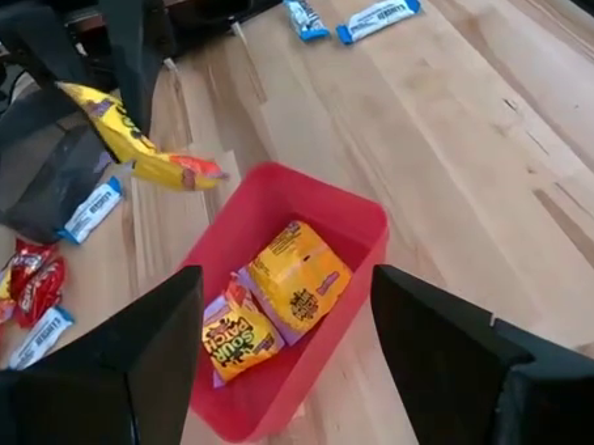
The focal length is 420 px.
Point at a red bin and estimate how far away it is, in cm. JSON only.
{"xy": [247, 410], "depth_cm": 31.7}
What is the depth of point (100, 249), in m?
0.47
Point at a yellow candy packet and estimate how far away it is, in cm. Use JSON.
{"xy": [162, 169], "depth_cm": 19.2}
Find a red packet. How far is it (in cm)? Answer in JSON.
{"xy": [41, 289], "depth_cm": 44.5}
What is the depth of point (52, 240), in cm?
49.8
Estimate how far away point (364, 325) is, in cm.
32.6
